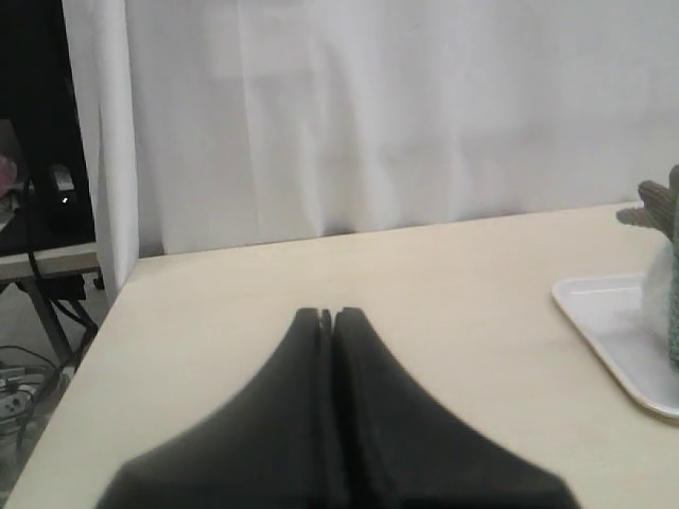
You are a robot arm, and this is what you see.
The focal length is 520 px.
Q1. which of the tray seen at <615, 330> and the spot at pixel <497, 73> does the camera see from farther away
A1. Farther: the spot at pixel <497, 73>

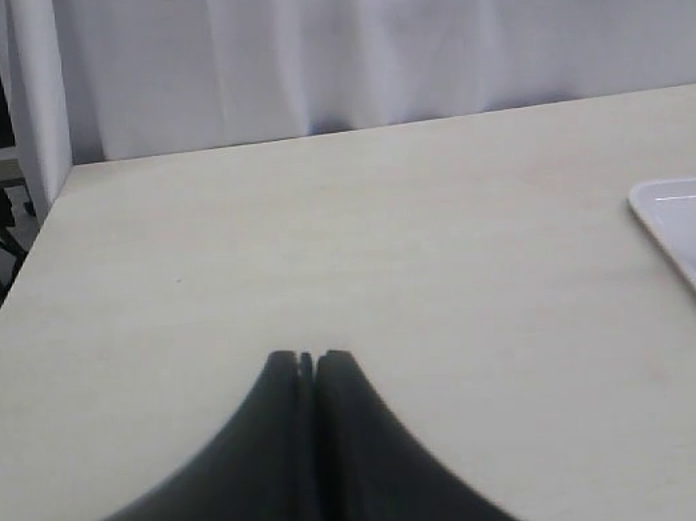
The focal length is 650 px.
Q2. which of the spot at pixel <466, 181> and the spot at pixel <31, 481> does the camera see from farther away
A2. Farther: the spot at pixel <466, 181>

